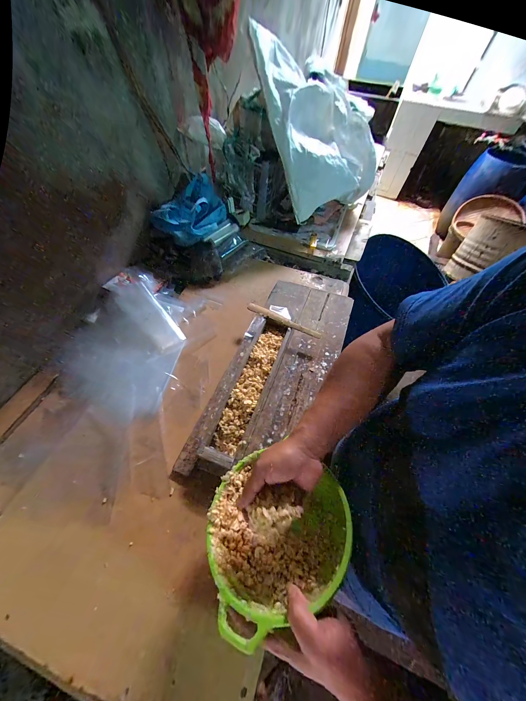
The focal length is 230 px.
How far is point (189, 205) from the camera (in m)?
0.721
